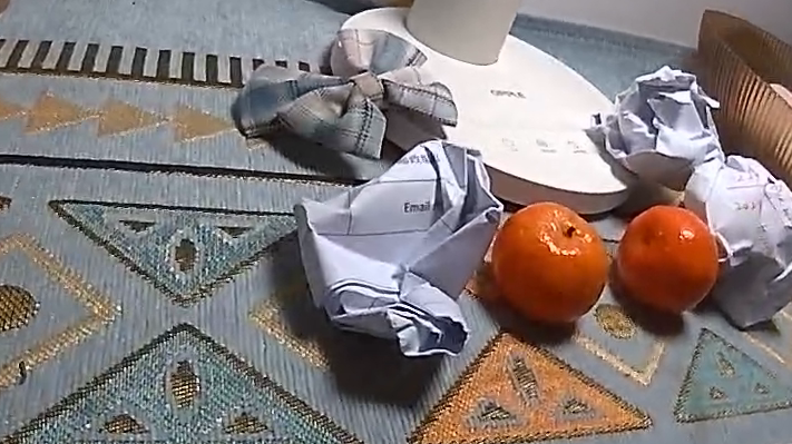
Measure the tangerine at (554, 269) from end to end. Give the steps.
Real size ~ 3.9 cm
Endpoints: (505, 220), (592, 307)
Apparent size = sqrt((592 - 505)**2 + (307 - 220)**2) = 123 px
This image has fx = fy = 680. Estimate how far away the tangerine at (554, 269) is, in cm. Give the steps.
Distance = focal length * real size / apparent size = 680 * 3.9 / 123 = 21.6 cm
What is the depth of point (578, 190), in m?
0.260
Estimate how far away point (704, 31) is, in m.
0.352
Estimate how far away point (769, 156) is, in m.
0.302
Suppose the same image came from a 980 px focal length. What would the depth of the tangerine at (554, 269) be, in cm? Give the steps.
Distance = focal length * real size / apparent size = 980 * 3.9 / 123 = 31.1 cm
